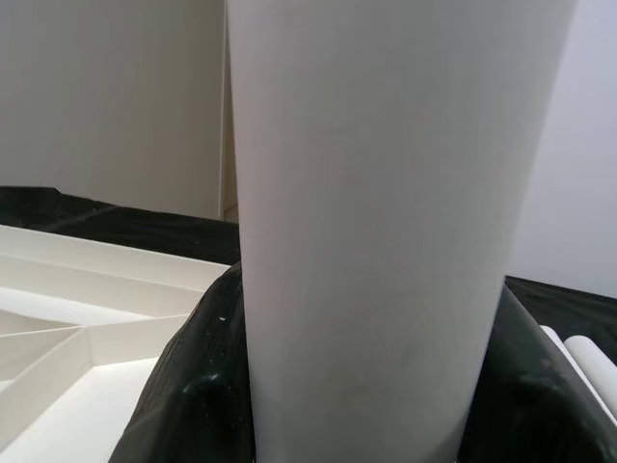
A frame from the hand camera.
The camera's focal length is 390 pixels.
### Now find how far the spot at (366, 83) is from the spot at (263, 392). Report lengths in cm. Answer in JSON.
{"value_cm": 4.7}

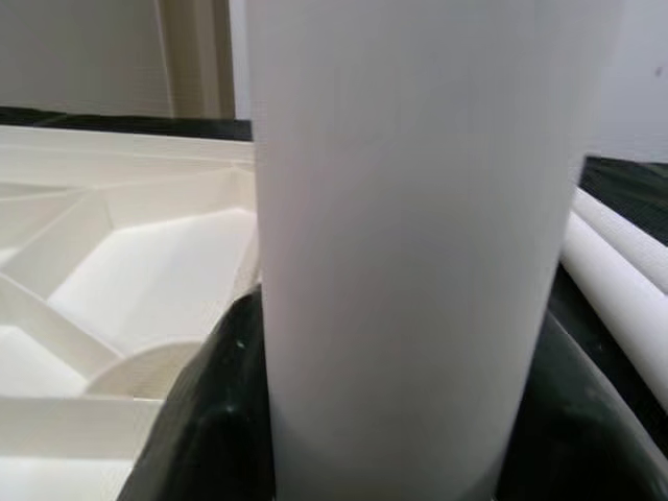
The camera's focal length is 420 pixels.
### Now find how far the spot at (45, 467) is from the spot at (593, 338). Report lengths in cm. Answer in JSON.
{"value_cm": 23.2}

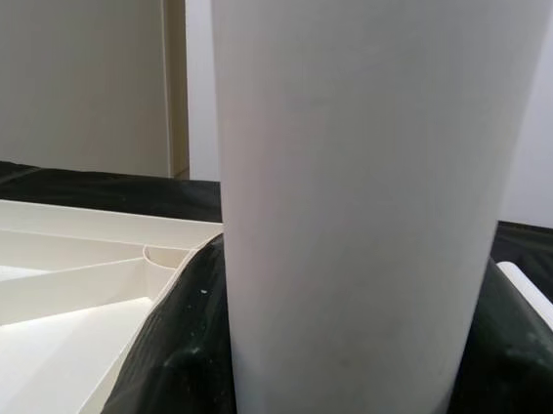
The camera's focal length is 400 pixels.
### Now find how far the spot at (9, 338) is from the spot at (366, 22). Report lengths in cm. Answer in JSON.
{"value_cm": 26.7}

